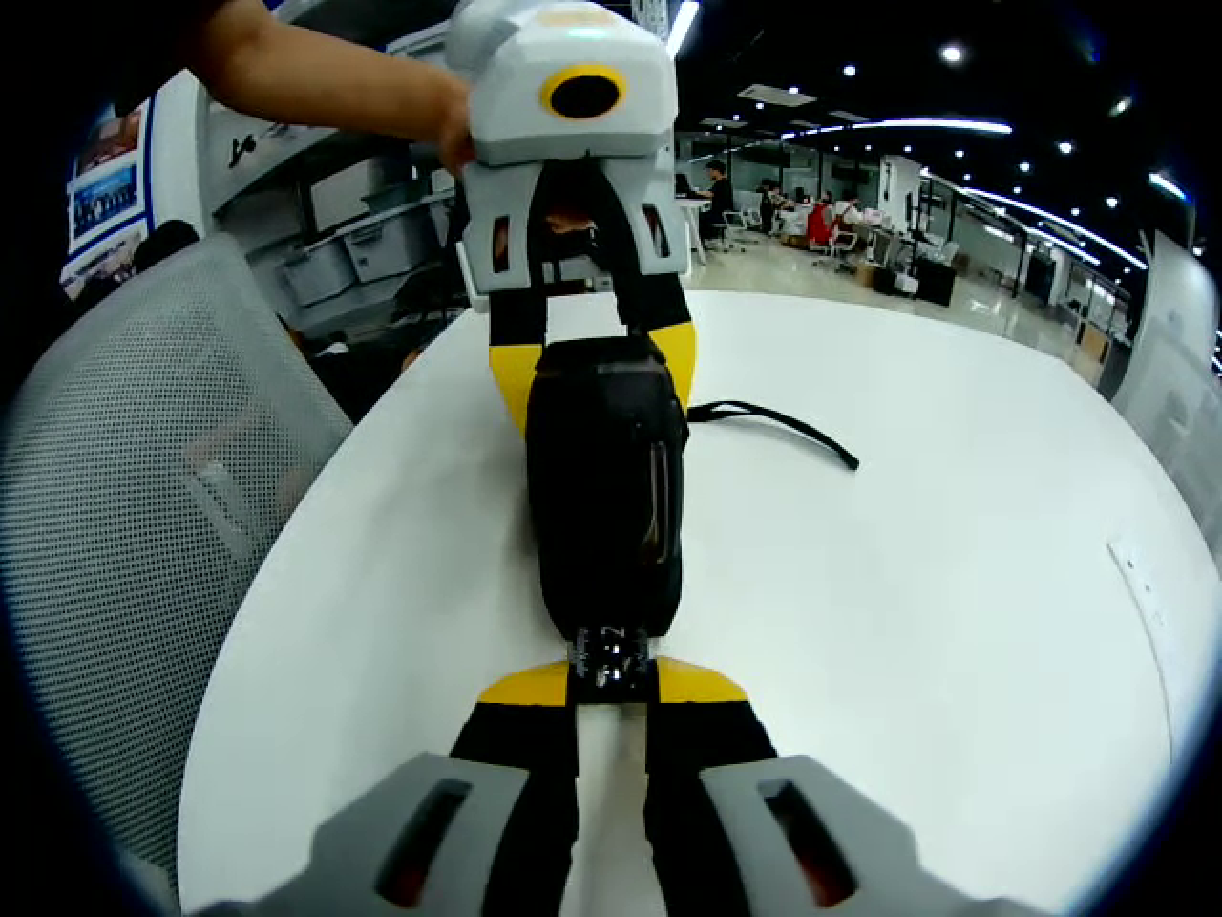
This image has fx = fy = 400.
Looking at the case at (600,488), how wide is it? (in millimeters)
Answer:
About 41 mm
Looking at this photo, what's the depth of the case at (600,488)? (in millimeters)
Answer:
About 102 mm
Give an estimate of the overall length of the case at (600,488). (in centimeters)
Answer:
About 8.6 cm
